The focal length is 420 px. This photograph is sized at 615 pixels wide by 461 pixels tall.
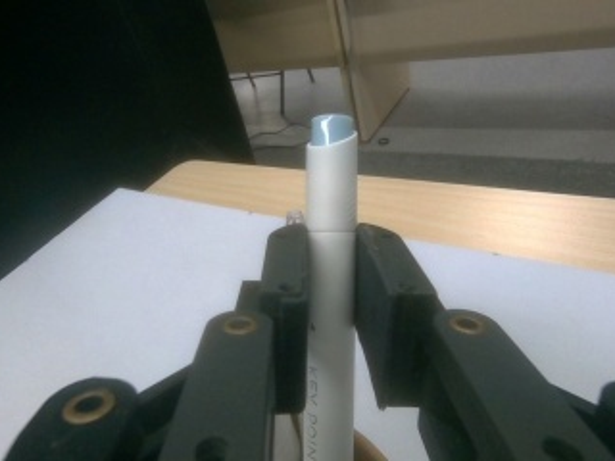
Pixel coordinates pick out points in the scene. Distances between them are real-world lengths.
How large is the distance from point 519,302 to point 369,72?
160.5cm

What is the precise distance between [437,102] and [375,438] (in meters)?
1.98

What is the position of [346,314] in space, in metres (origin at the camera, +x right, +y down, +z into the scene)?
(0.008, 0.018, 0.088)

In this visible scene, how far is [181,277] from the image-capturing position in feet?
1.05

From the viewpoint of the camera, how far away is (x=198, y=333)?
273 millimetres

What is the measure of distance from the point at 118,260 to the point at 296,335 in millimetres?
331

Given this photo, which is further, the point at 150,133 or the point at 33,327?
the point at 150,133

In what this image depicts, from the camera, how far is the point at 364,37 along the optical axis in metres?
1.51

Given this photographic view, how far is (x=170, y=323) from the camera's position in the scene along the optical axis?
0.29 meters

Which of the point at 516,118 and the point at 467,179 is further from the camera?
the point at 516,118

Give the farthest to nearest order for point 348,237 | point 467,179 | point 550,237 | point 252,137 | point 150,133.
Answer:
point 252,137
point 467,179
point 150,133
point 550,237
point 348,237

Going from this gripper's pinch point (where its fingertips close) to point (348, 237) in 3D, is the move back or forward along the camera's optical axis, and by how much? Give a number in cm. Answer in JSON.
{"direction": "back", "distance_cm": 2.5}

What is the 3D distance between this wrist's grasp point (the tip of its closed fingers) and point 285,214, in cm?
27.5

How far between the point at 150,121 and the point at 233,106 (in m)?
0.32

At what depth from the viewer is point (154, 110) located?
106.5 centimetres

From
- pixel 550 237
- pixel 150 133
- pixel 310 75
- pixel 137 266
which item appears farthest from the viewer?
pixel 310 75

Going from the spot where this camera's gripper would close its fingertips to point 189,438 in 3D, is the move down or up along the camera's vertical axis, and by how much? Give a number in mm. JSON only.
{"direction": "down", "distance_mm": 16}

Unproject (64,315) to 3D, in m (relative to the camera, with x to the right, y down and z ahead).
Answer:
(-0.189, 0.067, 0.317)

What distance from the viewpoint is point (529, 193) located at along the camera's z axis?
1.098ft

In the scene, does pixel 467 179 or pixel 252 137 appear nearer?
pixel 467 179

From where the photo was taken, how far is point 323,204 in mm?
85

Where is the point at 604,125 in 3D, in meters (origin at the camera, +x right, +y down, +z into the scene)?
(1.073, -0.379, 1.538)

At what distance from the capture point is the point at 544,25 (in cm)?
128.7

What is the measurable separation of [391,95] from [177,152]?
3.718 feet

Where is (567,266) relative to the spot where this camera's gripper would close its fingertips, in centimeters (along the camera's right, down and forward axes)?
(14.7, 1.4, 13.6)

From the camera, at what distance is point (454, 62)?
2293 mm

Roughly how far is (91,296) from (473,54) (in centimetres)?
146.1
